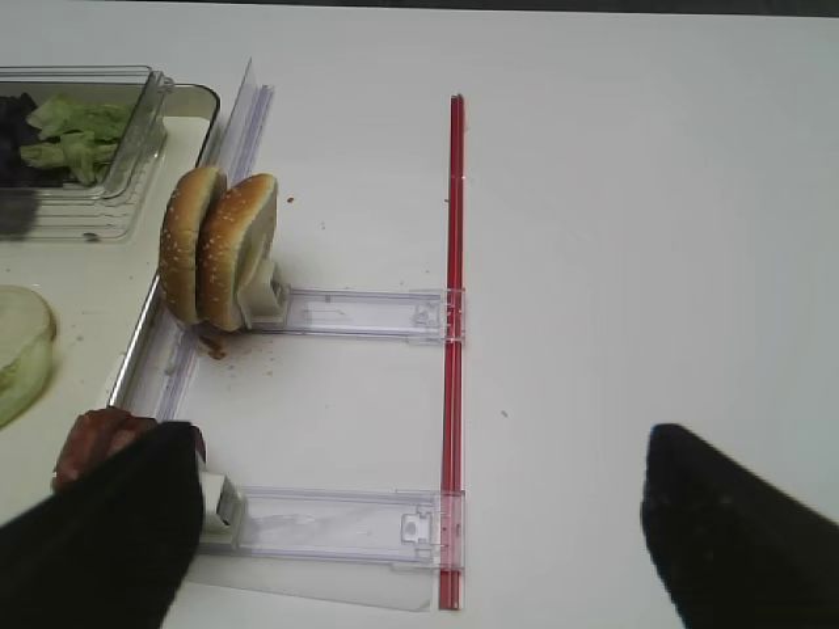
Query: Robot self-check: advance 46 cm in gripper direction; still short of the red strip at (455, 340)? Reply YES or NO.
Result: NO
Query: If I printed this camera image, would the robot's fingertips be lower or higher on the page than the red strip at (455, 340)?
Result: In the camera image, the robot's fingertips appear lower than the red strip at (455, 340).
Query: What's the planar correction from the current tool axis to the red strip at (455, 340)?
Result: Go 0.9 in to the right and 3.9 in down.
